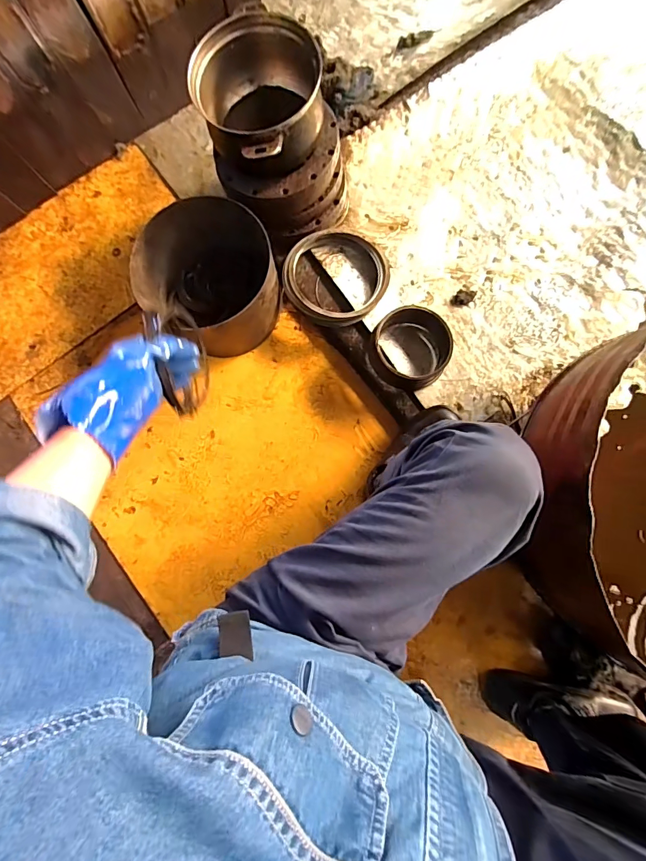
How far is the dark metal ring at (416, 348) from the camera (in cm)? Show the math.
Edge pixels: (412, 305), (412, 392)
Actual span ≈ 17.1 cm
Span in pixels = 392 - 305 = 87 px
Focal length ≈ 400 px
Depth = focal length × actual span / span in pixels = 400 × 17.1 / 87 = 78.6 cm
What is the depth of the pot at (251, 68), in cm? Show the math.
Edge pixels: (258, 11), (259, 177)
Actual span ≈ 30.0 cm
Span in pixels = √((259 - 258)² + (177 - 11)²) = 166 px
Depth = focal length × actual span / span in pixels = 400 × 30.0 / 166 = 72.3 cm
